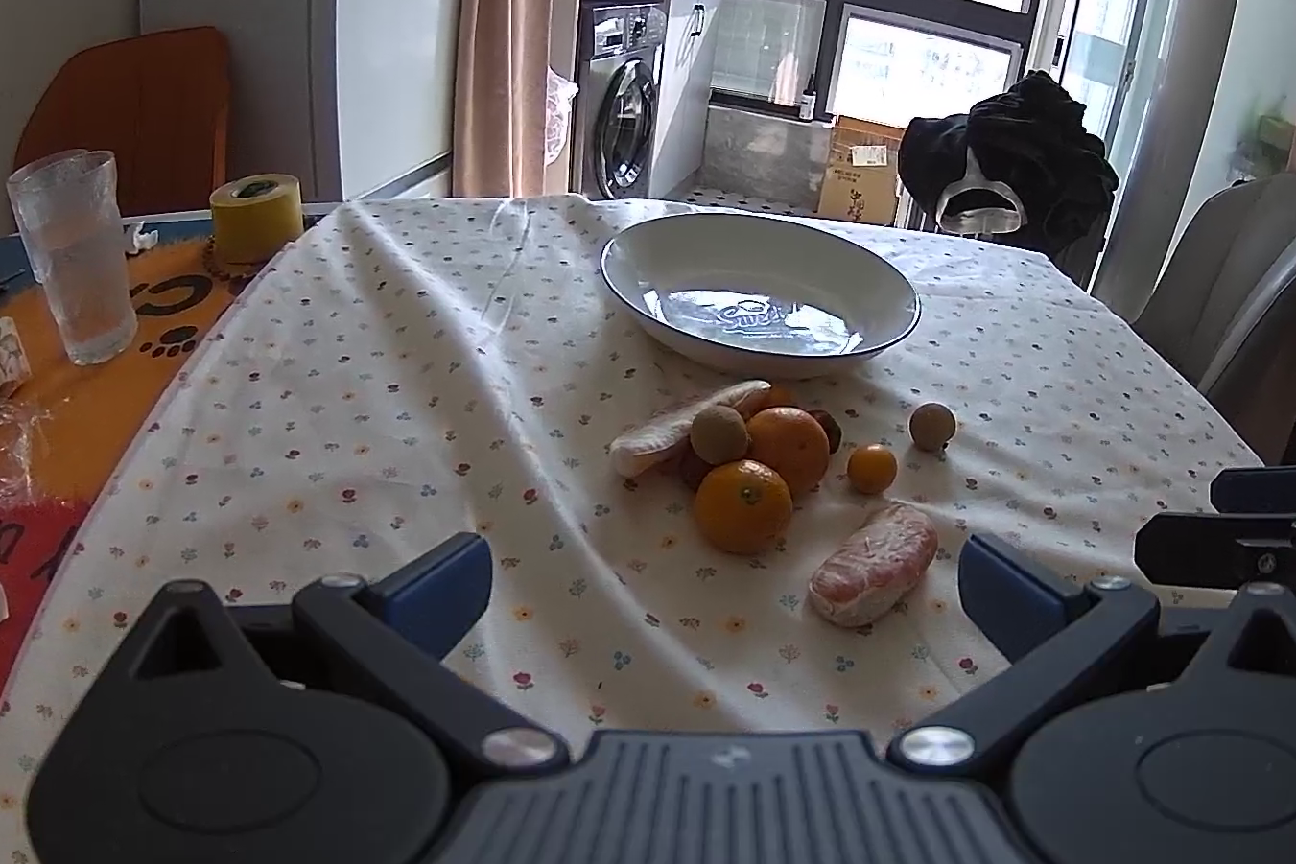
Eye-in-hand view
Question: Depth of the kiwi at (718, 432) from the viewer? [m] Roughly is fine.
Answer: 0.31 meters.

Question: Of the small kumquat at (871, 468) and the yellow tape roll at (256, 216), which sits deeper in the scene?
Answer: The yellow tape roll is further.

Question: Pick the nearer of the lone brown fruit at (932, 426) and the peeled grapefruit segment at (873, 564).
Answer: The peeled grapefruit segment sits closer.

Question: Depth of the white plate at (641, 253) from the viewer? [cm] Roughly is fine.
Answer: Depth: 48 centimeters.

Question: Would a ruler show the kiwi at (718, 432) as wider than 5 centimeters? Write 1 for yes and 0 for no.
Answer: 0

